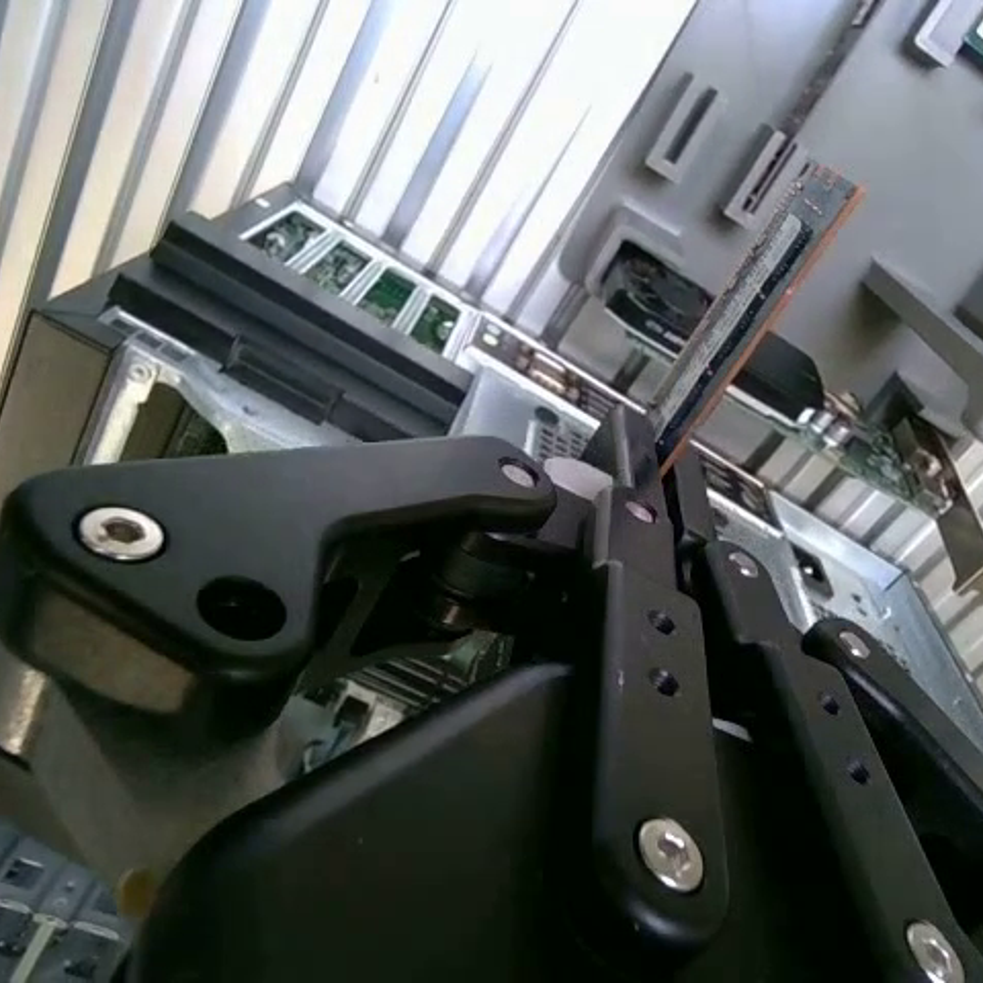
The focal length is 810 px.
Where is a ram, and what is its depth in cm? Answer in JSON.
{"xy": [742, 310], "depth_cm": 13.4}
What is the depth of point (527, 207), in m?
0.336
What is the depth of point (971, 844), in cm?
9.1
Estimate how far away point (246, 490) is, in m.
0.079
